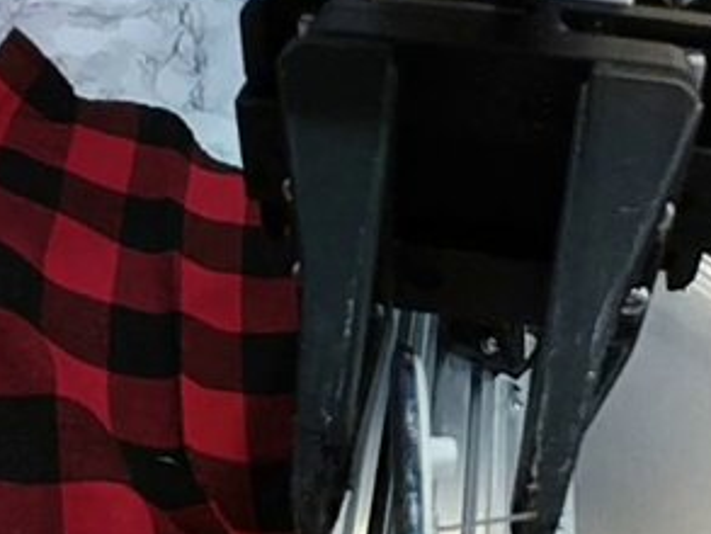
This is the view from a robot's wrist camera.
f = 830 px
Along the camera's viewing axis, the spot at (x=612, y=178) is 12.2 centimeters out.
The photo places the spot at (x=661, y=319) at a depth of 75.1 centimeters.
Comparing how far the spot at (x=593, y=6) and the spot at (x=8, y=404) are from the camera, the farther is the spot at (x=8, y=404).
The depth at the spot at (x=202, y=246) is 47.3 centimeters.
Seen from the camera, the spot at (x=268, y=294) lies at a depth of 47.0 centimeters.
The estimated distance from the spot at (x=593, y=6) to the spot at (x=612, y=178) is 5.1 centimeters.
The spot at (x=175, y=433) appears at a camera distance of 38.5 centimeters.
